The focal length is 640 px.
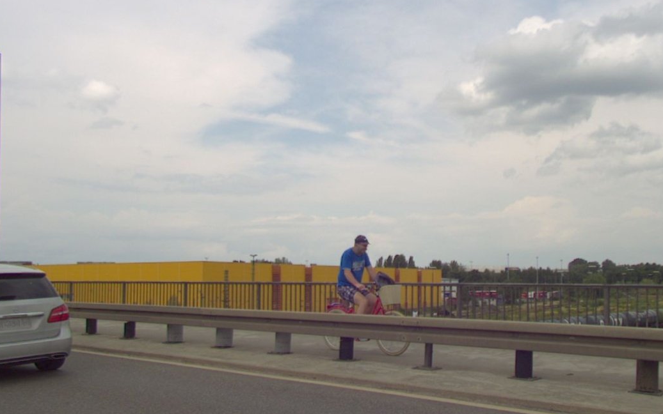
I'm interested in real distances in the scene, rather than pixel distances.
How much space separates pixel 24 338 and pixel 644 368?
7.21 m

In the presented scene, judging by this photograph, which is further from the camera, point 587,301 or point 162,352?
point 162,352

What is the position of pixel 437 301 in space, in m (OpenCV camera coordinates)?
(1.82, 1.58, 10.79)

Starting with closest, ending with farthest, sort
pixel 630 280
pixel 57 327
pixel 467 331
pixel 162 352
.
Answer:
pixel 467 331 → pixel 57 327 → pixel 630 280 → pixel 162 352

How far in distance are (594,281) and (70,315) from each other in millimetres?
7081

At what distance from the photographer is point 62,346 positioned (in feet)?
25.3

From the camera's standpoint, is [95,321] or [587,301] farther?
[587,301]

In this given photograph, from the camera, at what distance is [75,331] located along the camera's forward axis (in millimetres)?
7895

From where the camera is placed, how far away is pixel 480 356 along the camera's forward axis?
8622 mm

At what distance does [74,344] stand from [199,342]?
351 centimetres

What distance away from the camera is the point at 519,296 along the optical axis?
980 cm

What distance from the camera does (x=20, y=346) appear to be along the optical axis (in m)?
7.37

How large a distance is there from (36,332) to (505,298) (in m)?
6.68

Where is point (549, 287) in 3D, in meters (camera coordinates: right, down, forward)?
(3.40, 1.22, 9.72)

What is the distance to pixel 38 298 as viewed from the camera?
7.62 m

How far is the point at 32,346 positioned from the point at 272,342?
4.33 metres

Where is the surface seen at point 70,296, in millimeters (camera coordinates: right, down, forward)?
(-3144, 1071, 7865)

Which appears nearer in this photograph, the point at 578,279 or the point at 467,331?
the point at 467,331

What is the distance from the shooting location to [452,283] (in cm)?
1068

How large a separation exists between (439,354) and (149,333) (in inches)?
258

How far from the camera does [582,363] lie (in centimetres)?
782

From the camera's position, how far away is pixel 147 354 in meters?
10.2

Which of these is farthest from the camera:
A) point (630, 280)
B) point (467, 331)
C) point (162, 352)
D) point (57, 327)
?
point (162, 352)
